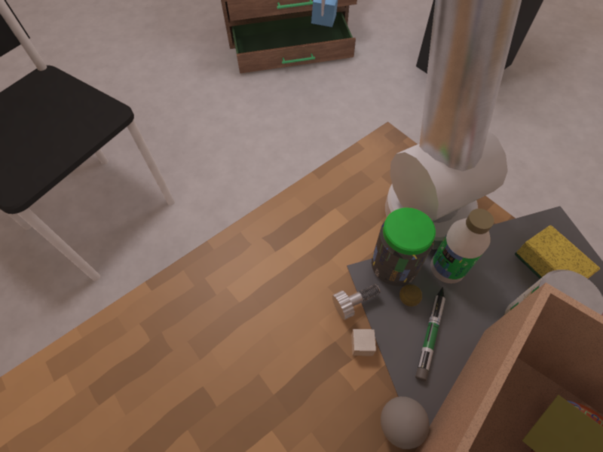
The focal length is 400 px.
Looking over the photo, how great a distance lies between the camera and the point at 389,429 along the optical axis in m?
0.463

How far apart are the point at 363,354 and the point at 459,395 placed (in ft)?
0.432

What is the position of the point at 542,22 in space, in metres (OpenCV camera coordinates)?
(1.287, -1.090, 2.139)

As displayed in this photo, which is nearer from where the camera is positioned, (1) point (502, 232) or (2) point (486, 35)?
(2) point (486, 35)

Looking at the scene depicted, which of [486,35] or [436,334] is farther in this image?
[436,334]

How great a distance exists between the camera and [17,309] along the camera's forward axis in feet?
4.417

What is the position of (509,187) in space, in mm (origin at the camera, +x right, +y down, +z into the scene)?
(820, -150, 1575)

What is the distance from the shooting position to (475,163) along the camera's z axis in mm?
527

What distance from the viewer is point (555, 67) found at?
1.946 meters

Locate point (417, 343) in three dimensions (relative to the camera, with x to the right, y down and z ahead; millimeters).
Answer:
(161, 163, 557)

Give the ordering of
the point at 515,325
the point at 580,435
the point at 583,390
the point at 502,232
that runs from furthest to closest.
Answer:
the point at 502,232, the point at 583,390, the point at 515,325, the point at 580,435

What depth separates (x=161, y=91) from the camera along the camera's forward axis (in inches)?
74.87

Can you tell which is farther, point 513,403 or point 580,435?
point 513,403

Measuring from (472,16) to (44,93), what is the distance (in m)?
1.281

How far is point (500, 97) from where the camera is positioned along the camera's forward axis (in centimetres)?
184.3

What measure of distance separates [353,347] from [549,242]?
1.089 ft

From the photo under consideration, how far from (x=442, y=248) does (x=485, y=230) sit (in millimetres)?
80

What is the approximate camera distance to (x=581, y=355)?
0.451 metres

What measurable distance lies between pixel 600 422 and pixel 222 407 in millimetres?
441

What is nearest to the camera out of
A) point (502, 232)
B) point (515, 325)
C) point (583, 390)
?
point (515, 325)

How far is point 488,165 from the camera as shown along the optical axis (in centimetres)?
53.5

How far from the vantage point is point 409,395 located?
1.714 feet

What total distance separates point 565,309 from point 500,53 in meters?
0.276
